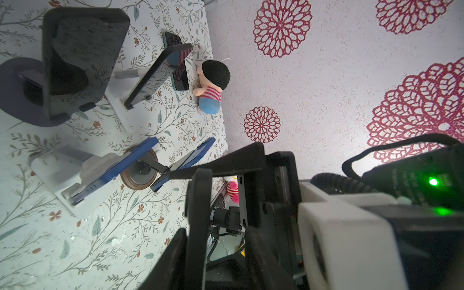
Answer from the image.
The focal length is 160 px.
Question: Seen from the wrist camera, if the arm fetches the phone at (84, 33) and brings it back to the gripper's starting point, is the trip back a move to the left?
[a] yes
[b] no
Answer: [b] no

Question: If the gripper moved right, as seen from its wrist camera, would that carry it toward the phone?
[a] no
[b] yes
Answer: [a] no

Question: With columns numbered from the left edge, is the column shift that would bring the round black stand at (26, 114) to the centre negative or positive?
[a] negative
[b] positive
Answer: [b] positive

